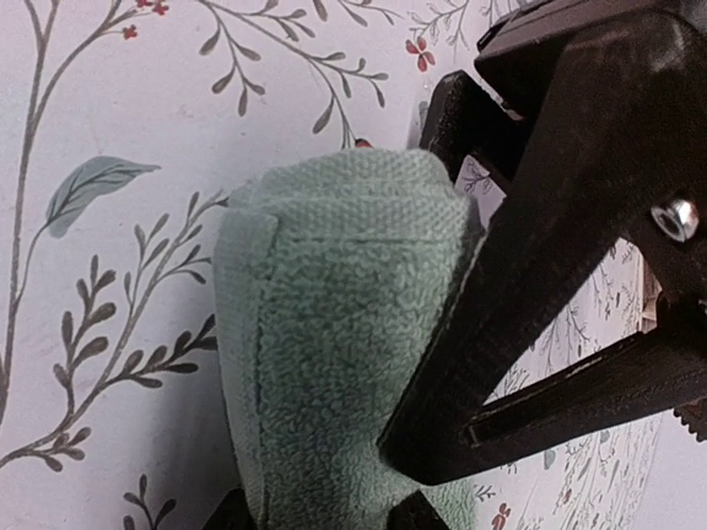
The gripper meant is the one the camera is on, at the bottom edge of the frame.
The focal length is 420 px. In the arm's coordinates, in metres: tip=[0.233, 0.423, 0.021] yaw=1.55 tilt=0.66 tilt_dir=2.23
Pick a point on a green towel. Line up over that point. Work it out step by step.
Green towel: pixel (343, 254)
Going straight down, the gripper lands at: (321, 505)
Offset right in the picture ≈ -0.010 m (measured parallel to the ground, though from here the point appears right of the landing spot)
Offset up in the picture ≈ 0.059 m
Picture right, in the arm's axes = (cos(yaw), sin(yaw)) = (cos(1.55), sin(1.55)) = (0.021, 1.000)
Picture up, in the arm's axes = (-sin(yaw), cos(yaw)) = (-1.000, 0.021)
Move = offset right * picture right + offset up * picture up = -0.010 * (0.021, 1.000) + 0.059 * (-1.000, 0.021) = (-0.059, -0.009) m
New position = tip + move = (0.233, 0.423) + (-0.059, -0.009) = (0.174, 0.414) m
Length of the move = sqrt((-0.059)^2 + (-0.009)^2) = 0.060 m
Already lined up (within 0.02 m)? 0.060 >= 0.02, so no
